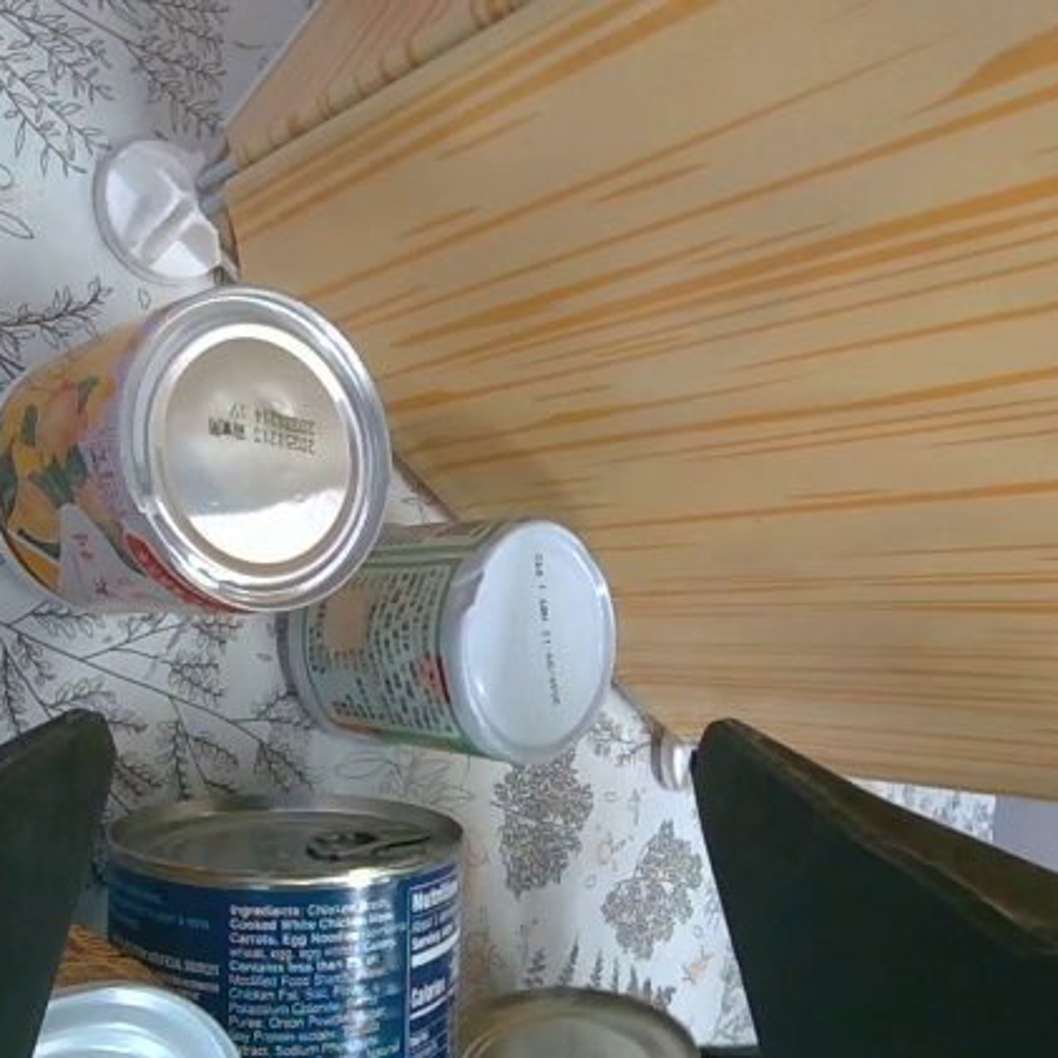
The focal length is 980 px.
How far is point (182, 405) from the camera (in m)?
0.18
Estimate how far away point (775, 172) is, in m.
0.17
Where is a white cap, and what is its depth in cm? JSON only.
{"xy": [154, 227], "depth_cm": 24.2}
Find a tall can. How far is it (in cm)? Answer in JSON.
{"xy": [468, 642], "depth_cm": 23.8}
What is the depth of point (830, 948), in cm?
10.0
